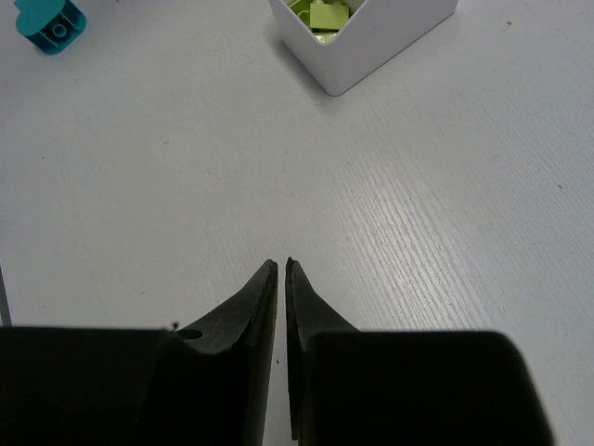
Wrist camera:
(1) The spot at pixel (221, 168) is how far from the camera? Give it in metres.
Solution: ~0.337 m
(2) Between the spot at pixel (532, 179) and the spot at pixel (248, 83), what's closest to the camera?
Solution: the spot at pixel (532, 179)
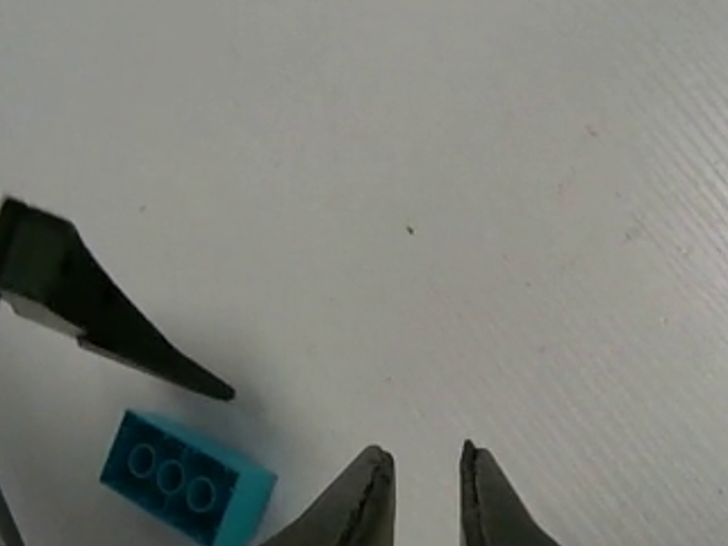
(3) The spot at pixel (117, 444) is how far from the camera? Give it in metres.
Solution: ~0.357 m
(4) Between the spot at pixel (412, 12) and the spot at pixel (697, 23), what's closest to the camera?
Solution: the spot at pixel (697, 23)
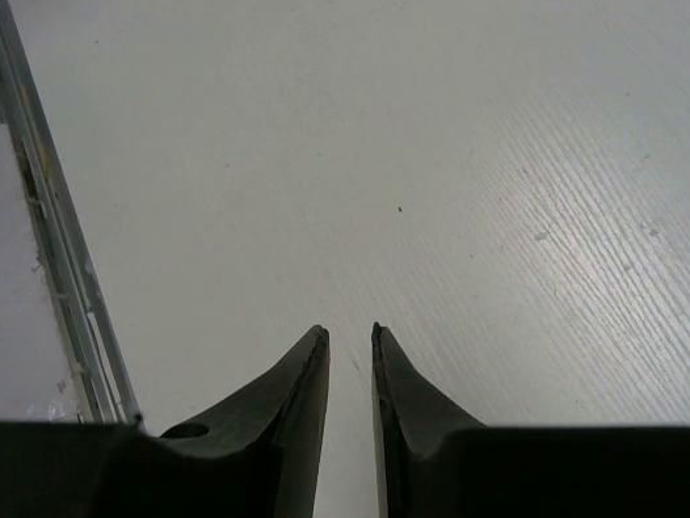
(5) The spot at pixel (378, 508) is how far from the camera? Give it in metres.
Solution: ~0.278 m
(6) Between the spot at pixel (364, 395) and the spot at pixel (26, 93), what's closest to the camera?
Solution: the spot at pixel (364, 395)
